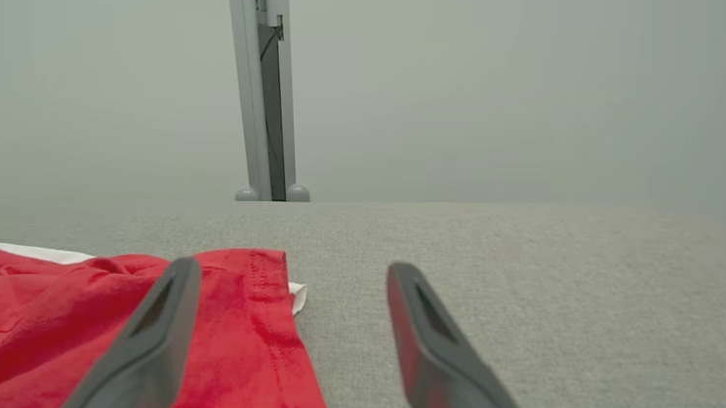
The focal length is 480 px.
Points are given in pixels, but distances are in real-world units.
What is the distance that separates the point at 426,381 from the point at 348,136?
0.70m

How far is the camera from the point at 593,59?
2.398 ft

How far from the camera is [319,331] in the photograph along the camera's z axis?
26.1 cm

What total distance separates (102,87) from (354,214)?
51.9 centimetres

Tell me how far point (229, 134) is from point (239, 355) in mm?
582

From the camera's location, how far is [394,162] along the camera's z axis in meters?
0.78

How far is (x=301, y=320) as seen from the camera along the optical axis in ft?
0.88

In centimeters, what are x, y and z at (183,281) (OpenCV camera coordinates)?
(-3.7, 1.5, 9.2)

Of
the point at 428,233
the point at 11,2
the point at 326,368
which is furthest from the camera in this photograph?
the point at 11,2

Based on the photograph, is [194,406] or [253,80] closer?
[194,406]

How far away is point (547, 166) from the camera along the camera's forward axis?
78.7 cm

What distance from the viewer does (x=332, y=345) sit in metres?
0.25

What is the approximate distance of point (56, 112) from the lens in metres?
0.72

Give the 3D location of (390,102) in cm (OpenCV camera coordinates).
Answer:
(3.8, -14.7, 75.0)

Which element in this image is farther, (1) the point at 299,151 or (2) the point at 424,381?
(1) the point at 299,151

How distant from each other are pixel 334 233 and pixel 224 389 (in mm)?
193

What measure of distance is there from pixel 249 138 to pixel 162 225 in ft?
1.26

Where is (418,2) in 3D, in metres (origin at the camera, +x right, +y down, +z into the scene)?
(0.069, -0.266, 0.703)

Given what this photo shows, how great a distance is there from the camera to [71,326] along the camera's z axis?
0.20 metres

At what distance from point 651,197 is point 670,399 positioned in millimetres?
654

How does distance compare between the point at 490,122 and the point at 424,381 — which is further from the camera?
the point at 490,122

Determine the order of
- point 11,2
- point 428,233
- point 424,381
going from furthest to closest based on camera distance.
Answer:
point 11,2 → point 428,233 → point 424,381

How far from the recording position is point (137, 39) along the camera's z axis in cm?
69.6
